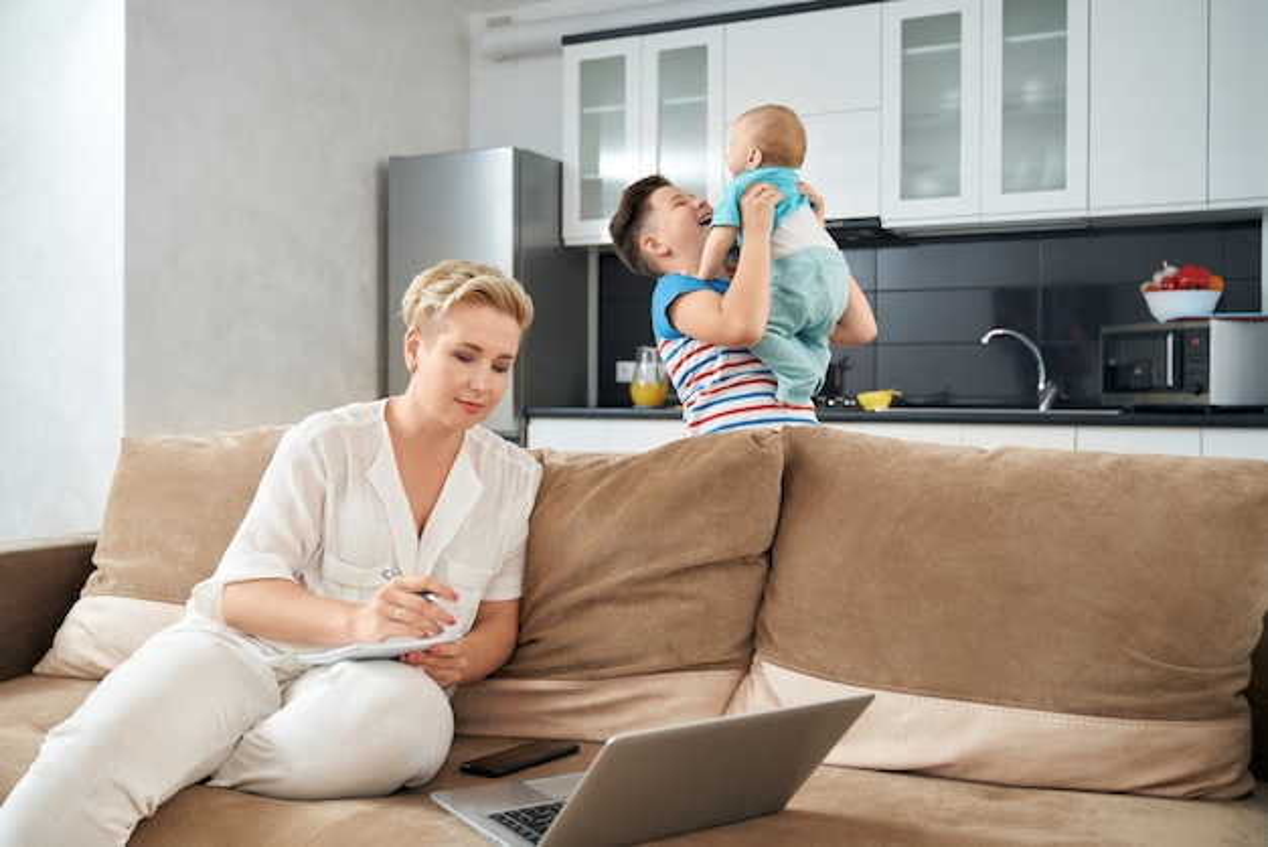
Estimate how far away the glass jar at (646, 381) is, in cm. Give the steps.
Edge pixels: (653, 346), (646, 408)
True size parallel to the image plane ≈ 24.4 cm
Apparent size = √((653 − 646)² + (408 − 346)²) = 62 px
Focal length ≈ 1240 px
Distance from the camera = focal length × true size ÷ apparent size = 1240 × 24.4 ÷ 62 = 488.0 cm
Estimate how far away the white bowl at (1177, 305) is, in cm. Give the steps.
Edge pixels: (1143, 298), (1222, 294)
True size parallel to the image plane ≈ 25.1 cm
Apparent size = √((1222 − 1143)² + (298 − 294)²) = 79 px
Distance from the camera = focal length × true size ÷ apparent size = 1240 × 25.1 ÷ 79 = 394.0 cm
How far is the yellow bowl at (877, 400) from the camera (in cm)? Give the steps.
Edge pixels: (856, 400), (899, 395)
True size parallel to the image plane ≈ 15.7 cm
Apparent size = √((899 − 856)² + (400 − 395)²) = 43 px
Distance from the camera = focal length × true size ÷ apparent size = 1240 × 15.7 ÷ 43 = 452.7 cm
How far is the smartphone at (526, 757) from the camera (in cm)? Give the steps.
Edge pixels: (466, 774), (572, 742)
True size parallel to the image plane ≈ 15.6 cm
Apparent size = √((572 − 466)² + (774 − 742)²) = 111 px
Distance from the camera = focal length × true size ÷ apparent size = 1240 × 15.6 ÷ 111 = 174.3 cm
